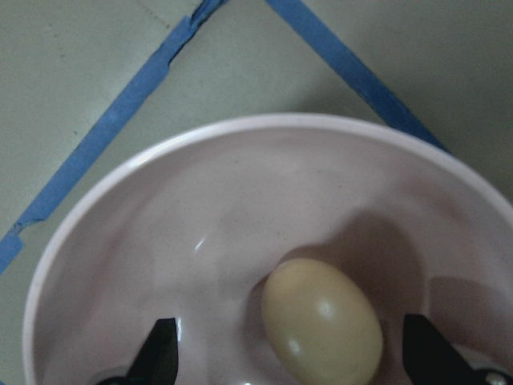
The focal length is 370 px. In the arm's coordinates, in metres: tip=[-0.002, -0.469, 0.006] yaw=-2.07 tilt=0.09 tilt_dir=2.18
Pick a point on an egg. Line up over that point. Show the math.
Egg: at (321, 324)
Spot straight below the gripper: (287, 327)
Gap right in the picture ≈ 0.013 m
Gap up in the picture ≈ 0.013 m
Picture right, in the arm's axes = (cos(yaw), sin(yaw)) = (cos(-2.07), sin(-2.07)) = (-0.479, -0.878)
Picture up, in the arm's axes = (-sin(yaw), cos(yaw)) = (0.878, -0.479)
Move = gap right × picture right + gap up × picture up = 0.013 × (-0.479, -0.878) + 0.013 × (0.878, -0.479) = (0.005, -0.018) m
New position = tip + move = (-0.002, -0.469) + (0.005, -0.018) = (0.003, -0.487) m
Distance to move = √(0.005² + (-0.018)²) = 0.019 m
Already lined up (within 0.02 m)? 0.019 < 0.02, so yes
